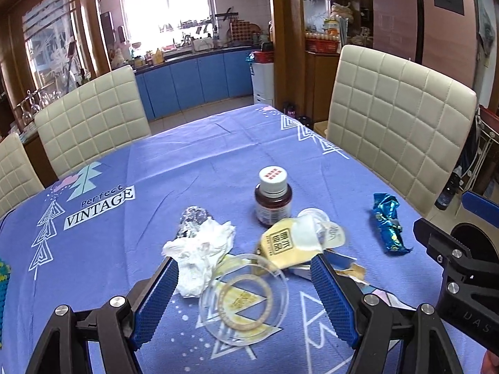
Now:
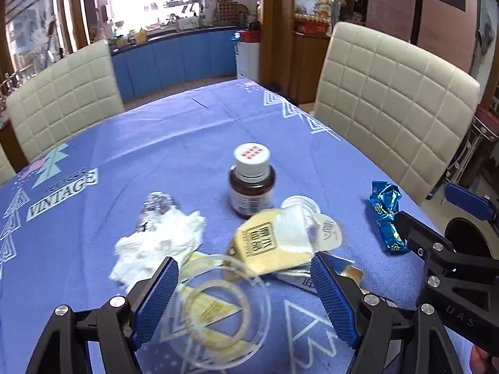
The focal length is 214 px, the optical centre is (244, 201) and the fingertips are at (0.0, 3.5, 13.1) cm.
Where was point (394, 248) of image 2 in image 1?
[393, 249]
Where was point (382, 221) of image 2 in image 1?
[382, 227]
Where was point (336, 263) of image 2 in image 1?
[341, 260]
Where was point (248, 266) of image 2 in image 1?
[272, 262]
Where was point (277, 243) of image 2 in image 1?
[294, 244]
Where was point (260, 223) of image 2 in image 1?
[280, 229]
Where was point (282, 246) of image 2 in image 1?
[298, 246]
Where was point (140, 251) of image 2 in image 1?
[183, 252]
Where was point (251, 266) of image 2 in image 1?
[274, 262]
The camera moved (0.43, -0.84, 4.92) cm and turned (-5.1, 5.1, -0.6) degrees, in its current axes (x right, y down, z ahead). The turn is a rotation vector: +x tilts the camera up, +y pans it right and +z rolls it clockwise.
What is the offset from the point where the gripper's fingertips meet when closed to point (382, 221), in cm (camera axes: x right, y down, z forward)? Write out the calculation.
Same point in image 1: (382, 227)
Lens distortion: too large to triangulate
Depth ≈ 19.3 cm
Right of the camera ≈ 14.6 cm
Down from the camera ≈ 2.1 cm
Offset = (right, down, depth) - fingertips = (14.6, 2.1, 19.3) - (0.0, 3.5, 13.1) = (14.6, -1.4, 6.2) cm
Would the fingertips close on that exact spot? no
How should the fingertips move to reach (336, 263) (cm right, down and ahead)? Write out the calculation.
Same point in image 1: (341, 260)
Lens distortion: too large to triangulate
Depth ≈ 17.0 cm
Right of the camera ≈ 8.1 cm
Down from the camera ≈ 5.4 cm
Offset = (right, down, depth) - fingertips = (8.1, 5.4, 17.0) - (0.0, 3.5, 13.1) = (8.1, 1.9, 3.9) cm
Would the fingertips close on that exact spot? no
